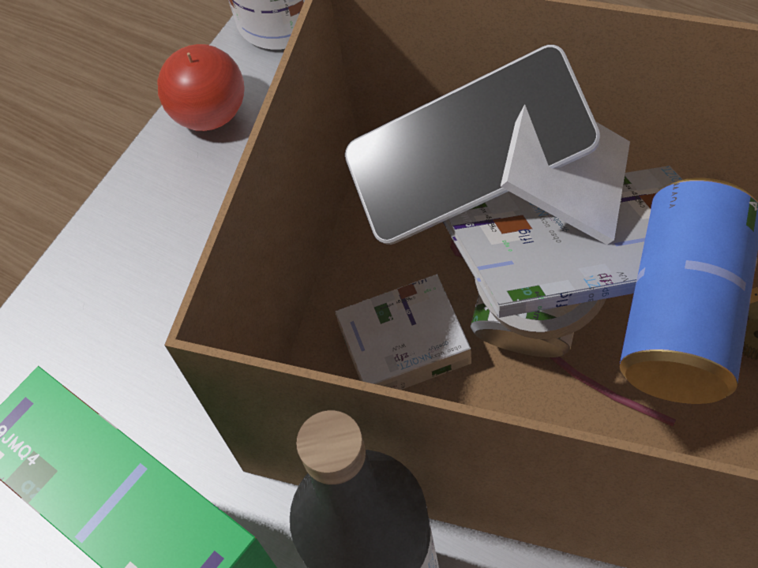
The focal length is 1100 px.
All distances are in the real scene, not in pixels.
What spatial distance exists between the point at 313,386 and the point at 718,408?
341mm

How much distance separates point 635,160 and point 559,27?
5.96 inches

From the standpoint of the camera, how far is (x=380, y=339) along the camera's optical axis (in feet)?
2.712

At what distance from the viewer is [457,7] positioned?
75.3cm

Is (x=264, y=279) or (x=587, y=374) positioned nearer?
(x=264, y=279)

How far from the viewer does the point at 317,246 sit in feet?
2.871

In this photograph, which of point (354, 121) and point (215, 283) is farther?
point (354, 121)

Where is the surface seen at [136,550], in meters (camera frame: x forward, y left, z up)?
(0.584, 0.129, -0.141)

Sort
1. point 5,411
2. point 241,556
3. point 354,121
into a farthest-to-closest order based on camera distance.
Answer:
point 354,121, point 5,411, point 241,556

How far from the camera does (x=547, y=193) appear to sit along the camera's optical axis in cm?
68.5

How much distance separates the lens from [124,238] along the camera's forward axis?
930 millimetres

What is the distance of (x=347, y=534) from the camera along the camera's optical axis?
56.0cm

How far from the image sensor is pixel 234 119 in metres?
0.980

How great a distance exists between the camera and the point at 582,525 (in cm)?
70.3

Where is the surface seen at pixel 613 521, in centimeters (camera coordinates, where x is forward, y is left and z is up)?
(67.8, -14.5, -14.6)

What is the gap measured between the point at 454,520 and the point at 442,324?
5.74 inches

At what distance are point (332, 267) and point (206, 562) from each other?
358 mm
